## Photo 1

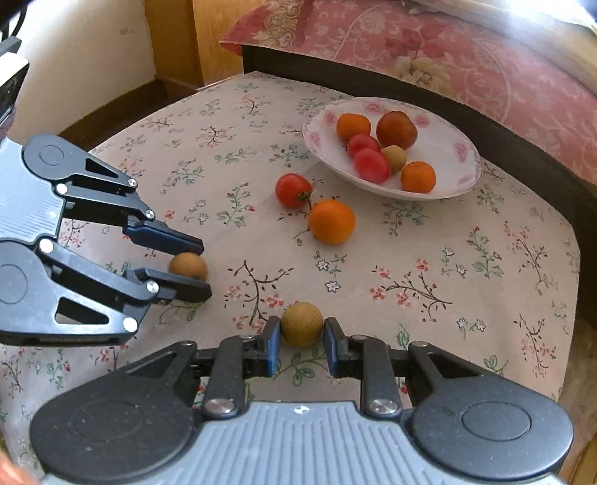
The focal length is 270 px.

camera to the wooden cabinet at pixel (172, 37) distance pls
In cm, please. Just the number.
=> 65.8
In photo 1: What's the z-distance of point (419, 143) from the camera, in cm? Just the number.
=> 27.3
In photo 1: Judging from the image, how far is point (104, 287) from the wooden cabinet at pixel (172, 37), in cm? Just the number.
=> 101.9
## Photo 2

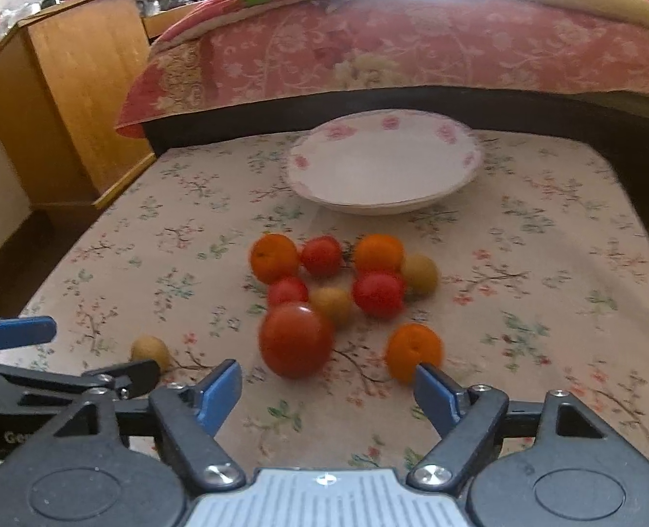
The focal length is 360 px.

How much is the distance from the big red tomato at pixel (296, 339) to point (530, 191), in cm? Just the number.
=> 24.5
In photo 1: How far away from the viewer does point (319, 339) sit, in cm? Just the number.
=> 16.5
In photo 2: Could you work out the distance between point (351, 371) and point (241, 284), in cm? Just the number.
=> 11.4
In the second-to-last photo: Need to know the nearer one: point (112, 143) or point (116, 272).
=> point (116, 272)
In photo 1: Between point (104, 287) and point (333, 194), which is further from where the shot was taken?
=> point (333, 194)
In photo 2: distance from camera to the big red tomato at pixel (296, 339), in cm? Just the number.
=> 18.4
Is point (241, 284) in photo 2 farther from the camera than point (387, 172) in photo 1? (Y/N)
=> Y
